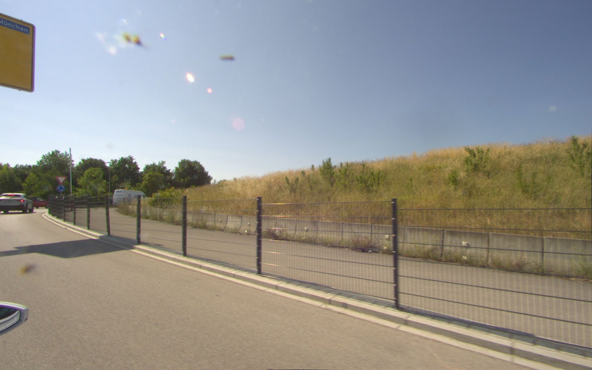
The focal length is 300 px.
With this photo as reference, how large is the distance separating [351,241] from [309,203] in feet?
26.6

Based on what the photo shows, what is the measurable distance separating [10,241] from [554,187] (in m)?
19.2

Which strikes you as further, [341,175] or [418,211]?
[341,175]

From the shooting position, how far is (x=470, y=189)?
13.2m

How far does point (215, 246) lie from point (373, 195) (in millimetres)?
9625

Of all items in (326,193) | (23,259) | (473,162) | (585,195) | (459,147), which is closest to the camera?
(23,259)

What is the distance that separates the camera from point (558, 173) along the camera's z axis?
12707 mm

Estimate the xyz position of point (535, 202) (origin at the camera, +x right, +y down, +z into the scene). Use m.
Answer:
(8.78, 0.43, 11.13)

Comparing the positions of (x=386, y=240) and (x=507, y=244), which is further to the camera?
(x=386, y=240)

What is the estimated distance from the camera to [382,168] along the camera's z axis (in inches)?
749

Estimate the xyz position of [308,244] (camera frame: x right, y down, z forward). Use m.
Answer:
(0.40, 1.71, 10.08)

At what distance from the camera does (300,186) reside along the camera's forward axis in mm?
21288

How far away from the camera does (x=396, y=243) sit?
8.57 metres

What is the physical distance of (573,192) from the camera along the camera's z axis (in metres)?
10.1

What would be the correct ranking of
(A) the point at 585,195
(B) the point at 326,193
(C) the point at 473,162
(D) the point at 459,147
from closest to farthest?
1. (A) the point at 585,195
2. (C) the point at 473,162
3. (B) the point at 326,193
4. (D) the point at 459,147

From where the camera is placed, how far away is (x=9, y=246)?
8493 millimetres

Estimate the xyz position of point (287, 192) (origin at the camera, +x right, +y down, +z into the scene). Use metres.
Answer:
(-0.60, 0.12, 19.71)

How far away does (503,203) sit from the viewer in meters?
11.6

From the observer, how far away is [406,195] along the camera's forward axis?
14.7 metres

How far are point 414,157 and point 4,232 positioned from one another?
23751 millimetres

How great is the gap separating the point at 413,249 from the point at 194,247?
19.9 ft

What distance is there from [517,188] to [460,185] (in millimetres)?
2095
